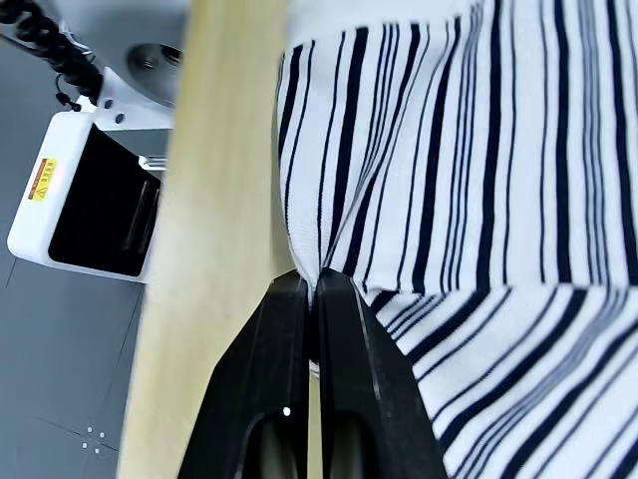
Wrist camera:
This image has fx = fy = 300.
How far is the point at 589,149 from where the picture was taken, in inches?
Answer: Somewhere near 5 inches.
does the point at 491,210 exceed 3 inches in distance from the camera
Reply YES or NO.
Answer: YES
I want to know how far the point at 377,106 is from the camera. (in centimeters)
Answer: 13 centimeters.
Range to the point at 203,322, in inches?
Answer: The depth is 5 inches.
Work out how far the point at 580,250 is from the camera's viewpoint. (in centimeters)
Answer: The depth is 13 centimeters.
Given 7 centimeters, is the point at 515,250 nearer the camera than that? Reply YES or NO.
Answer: NO
